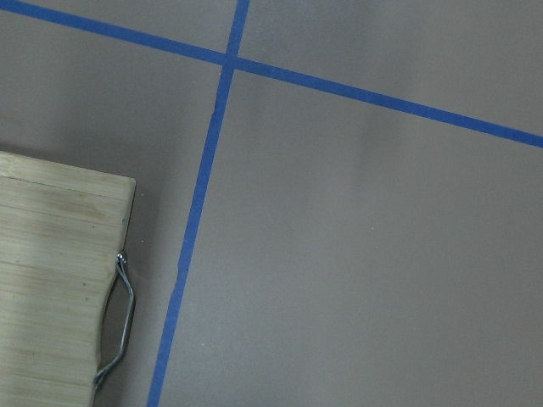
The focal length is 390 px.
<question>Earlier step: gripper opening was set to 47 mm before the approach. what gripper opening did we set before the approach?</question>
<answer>The gripper opening was set to 47 mm.</answer>
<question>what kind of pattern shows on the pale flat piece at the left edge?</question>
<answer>Wood grain streaks</answer>
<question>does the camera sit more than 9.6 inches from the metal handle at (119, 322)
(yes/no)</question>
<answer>Yes.</answer>
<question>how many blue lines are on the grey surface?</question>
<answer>Two blue lines</answer>
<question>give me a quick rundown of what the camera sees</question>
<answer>A flat grey surface with blue lines that cross near the top. At the left edge is part of a pale wooden board or box with a bent metal wire handle on its side. The rest of the surface is mostly empty.</answer>
